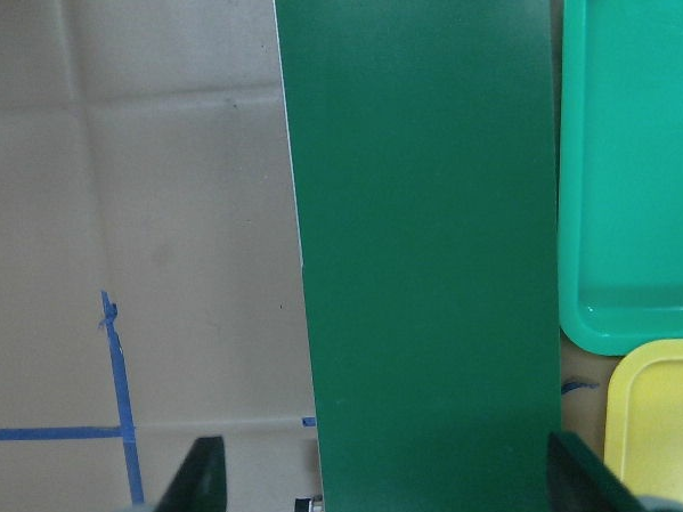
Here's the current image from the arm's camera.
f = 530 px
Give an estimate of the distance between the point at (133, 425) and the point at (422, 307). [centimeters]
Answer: 25.4
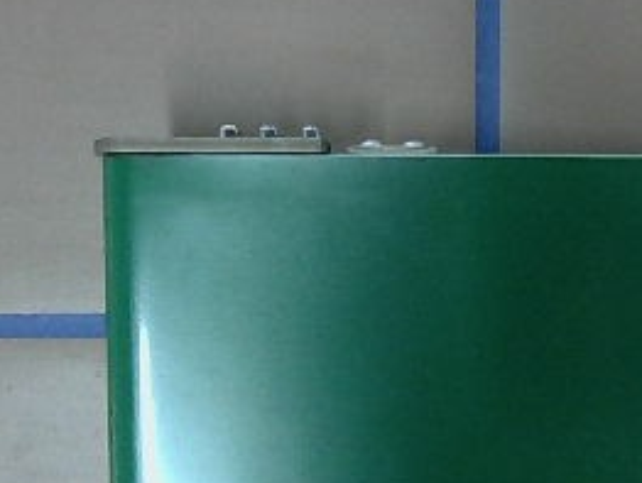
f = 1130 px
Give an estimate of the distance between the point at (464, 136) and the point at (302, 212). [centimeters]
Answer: 10.0
